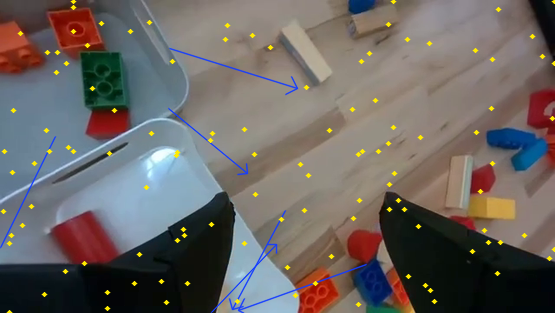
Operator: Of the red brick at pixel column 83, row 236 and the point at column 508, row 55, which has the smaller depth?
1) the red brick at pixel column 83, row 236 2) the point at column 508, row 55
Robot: 1
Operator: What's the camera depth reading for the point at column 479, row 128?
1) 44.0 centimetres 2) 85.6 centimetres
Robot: 1
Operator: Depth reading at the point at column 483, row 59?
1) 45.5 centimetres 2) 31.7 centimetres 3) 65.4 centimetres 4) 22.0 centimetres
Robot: 1
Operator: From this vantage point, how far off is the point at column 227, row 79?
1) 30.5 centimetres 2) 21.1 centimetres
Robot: 1
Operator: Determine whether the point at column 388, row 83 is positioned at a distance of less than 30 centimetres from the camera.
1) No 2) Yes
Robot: 1
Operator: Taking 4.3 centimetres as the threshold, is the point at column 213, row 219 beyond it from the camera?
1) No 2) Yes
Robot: 2
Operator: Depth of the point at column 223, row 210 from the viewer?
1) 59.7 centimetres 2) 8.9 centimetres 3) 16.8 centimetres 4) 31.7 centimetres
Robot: 2
